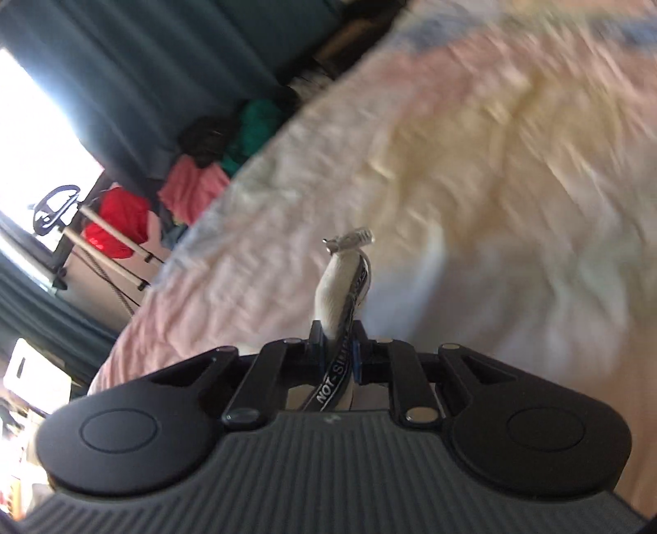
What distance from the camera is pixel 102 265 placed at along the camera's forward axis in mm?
1003

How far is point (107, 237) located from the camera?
3.488 ft

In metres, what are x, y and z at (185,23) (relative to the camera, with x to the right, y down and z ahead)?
(-0.742, -1.159, 1.059)

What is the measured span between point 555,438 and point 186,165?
1.454 m

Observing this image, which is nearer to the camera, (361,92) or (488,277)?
(488,277)

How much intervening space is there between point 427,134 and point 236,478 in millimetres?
414

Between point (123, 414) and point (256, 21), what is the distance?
1775mm

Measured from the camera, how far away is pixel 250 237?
458 millimetres

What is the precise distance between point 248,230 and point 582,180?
18.06 inches

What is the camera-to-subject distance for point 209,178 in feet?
3.795

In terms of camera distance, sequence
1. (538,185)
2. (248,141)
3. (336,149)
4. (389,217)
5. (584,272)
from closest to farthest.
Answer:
(584,272), (538,185), (389,217), (336,149), (248,141)

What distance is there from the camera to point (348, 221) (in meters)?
0.361

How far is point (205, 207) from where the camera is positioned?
1127mm

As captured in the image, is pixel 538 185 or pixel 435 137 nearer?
pixel 538 185

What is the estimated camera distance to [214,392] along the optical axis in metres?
0.066

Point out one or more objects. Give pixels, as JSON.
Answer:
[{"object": "drawstring", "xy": [349, 255]}]

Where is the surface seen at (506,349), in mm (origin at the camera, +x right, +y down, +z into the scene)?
(120, 65, 181)

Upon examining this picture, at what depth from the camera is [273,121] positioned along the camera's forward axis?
103.7 centimetres
